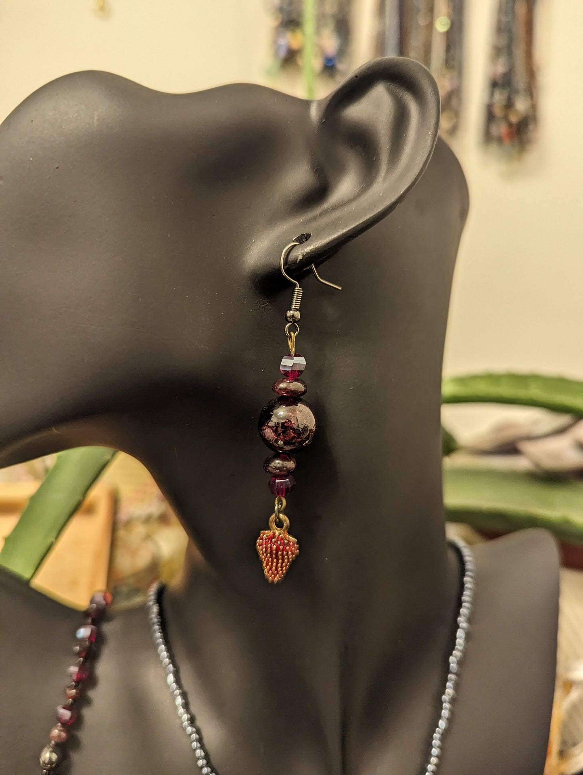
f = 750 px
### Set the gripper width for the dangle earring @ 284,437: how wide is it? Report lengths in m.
0.010 m.

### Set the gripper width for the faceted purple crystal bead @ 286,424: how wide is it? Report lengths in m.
0.011 m.

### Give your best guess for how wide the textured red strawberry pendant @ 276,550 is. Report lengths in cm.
0.9 cm.

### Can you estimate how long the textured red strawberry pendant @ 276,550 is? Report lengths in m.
0.015 m.

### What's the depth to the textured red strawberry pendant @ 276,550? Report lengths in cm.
16.2 cm.

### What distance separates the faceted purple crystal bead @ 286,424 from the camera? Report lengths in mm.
150 mm.

